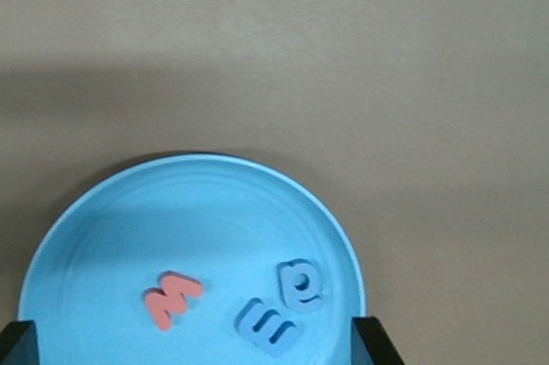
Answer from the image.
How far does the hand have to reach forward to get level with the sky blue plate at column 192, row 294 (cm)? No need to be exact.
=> About 14 cm along the axis.
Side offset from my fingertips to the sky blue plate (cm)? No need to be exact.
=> 1 cm to the left to line up with the sky blue plate.
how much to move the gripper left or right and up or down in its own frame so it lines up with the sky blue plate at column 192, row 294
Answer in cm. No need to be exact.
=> In the gripper's own frame, pointing the fingers straight at the sky blue plate at column 192, row 294 calls for a shift of 1 cm to the left and 5 cm down.
